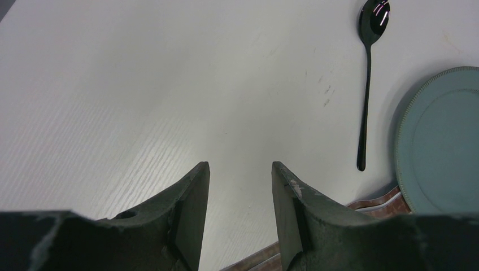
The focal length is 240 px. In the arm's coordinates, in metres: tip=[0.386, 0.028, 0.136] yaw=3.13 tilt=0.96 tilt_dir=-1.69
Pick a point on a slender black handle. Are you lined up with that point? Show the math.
Slender black handle: at (361, 147)
Spot straight below the gripper: (223, 160)
Gap right in the image ≈ 0.169 m
Gap up in the image ≈ 0.015 m
Image right, in the arm's axes = (cos(yaw), sin(yaw)) = (cos(3.13), sin(3.13)) = (-1.000, 0.012)
Image up, in the arm's axes = (-sin(yaw), cos(yaw)) = (-0.012, -1.000)
Move = gap right × image right + gap up × image up = 0.169 × (-1.000, 0.012) + 0.015 × (-0.012, -1.000) = (-0.169, -0.013) m
Target = tip + move = (0.386, 0.028) + (-0.169, -0.013) = (0.217, 0.015) m
Length of the move = √((-0.169)² + (-0.013)²) = 0.169 m
Lined up (within 0.02 m)? 0.169 ≥ 0.02, so no
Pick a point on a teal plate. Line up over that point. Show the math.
Teal plate: at (436, 145)
Spot straight below the gripper: (223, 160)
Gap right in the image ≈ 0.272 m
Gap up in the image ≈ 0.017 m
Image right, in the arm's axes = (cos(yaw), sin(yaw)) = (cos(3.13), sin(3.13)) = (-1.000, 0.012)
Image up, in the arm's axes = (-sin(yaw), cos(yaw)) = (-0.012, -1.000)
Move = gap right × image right + gap up × image up = 0.272 × (-1.000, 0.012) + 0.017 × (-0.012, -1.000) = (-0.272, -0.014) m
Target = tip + move = (0.386, 0.028) + (-0.272, -0.014) = (0.114, 0.014) m
Length of the move = √((-0.272)² + (-0.014)²) = 0.272 m
Lined up to begin with (within 0.02 m)? 0.272 ≥ 0.02, so no
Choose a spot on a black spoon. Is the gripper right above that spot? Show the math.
Black spoon: at (368, 34)
Spot straight below the gripper: (223, 160)
Gap right in the image ≈ 0.175 m
Gap up in the image ≈ 0.152 m
Image right, in the arm's axes = (cos(yaw), sin(yaw)) = (cos(3.13), sin(3.13)) = (-1.000, 0.012)
Image up, in the arm's axes = (-sin(yaw), cos(yaw)) = (-0.012, -1.000)
Move = gap right × image right + gap up × image up = 0.175 × (-1.000, 0.012) + 0.152 × (-0.012, -1.000) = (-0.177, -0.150) m
Target = tip + move = (0.386, 0.028) + (-0.177, -0.150) = (0.209, -0.122) m
Length of the move = √((-0.177)² + (-0.150)²) = 0.232 m
Lined up (within 0.02 m)? 0.232 ≥ 0.02, so no
